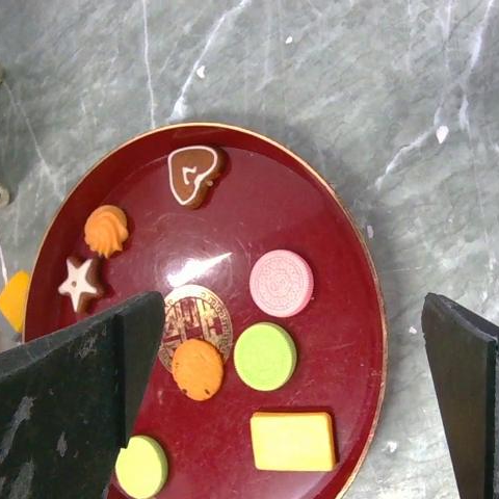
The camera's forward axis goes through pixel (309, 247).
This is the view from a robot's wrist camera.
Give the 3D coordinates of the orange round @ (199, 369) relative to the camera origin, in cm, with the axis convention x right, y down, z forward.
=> (-7.9, 8.7, 32.1)
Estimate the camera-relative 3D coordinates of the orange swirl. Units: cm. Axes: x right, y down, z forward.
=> (-16.1, -1.1, 35.8)
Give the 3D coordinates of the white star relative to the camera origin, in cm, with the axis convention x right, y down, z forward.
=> (-19.0, 3.2, 36.5)
